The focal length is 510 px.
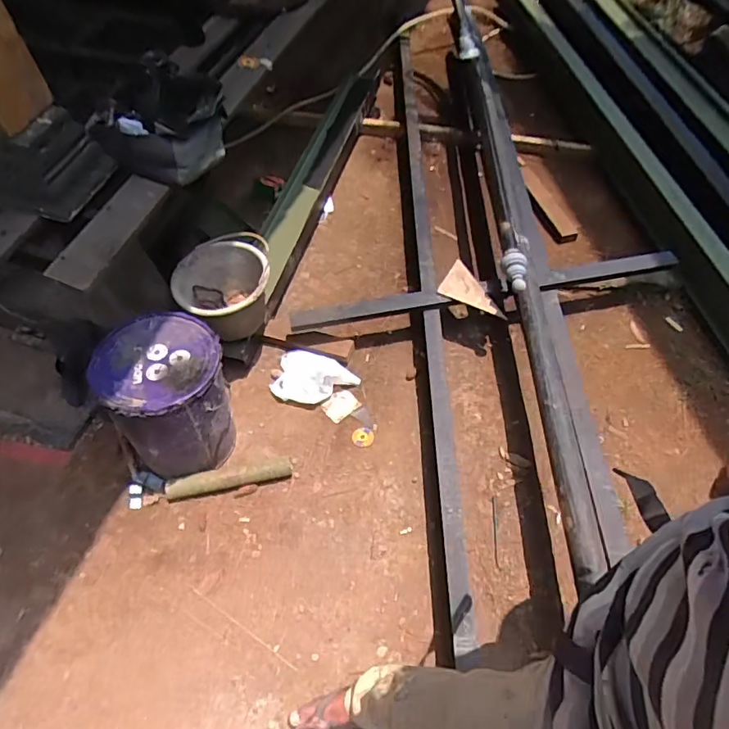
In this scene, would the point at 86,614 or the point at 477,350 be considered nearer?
the point at 86,614

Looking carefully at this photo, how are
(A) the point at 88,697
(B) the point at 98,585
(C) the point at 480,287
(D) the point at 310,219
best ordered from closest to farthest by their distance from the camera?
(A) the point at 88,697, (B) the point at 98,585, (C) the point at 480,287, (D) the point at 310,219

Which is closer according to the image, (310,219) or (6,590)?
(6,590)

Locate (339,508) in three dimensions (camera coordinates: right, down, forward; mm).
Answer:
(-68, 390, 1377)

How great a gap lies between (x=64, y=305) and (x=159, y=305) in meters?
0.346

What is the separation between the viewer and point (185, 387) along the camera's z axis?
118.7 centimetres

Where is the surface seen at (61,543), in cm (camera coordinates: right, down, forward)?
(-79.8, 47.2, 134.0)

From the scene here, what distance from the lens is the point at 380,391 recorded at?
158.4 centimetres

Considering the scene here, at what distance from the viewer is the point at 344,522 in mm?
1354

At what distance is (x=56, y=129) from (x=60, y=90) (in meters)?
1.199

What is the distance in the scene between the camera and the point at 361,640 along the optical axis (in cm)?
119.0

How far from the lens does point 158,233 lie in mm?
1846

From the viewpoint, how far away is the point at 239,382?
161.5cm

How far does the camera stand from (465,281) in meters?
1.624

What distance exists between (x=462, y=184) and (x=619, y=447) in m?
1.361

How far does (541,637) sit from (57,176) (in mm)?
1483

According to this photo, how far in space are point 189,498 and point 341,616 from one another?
1.692 feet

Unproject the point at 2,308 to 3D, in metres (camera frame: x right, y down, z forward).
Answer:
(-1.184, -0.184, 1.662)

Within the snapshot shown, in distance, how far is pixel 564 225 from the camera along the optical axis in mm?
2075

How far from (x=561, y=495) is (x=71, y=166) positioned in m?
1.311

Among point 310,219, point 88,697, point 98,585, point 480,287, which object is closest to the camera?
point 88,697

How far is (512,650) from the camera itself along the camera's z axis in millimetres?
1173
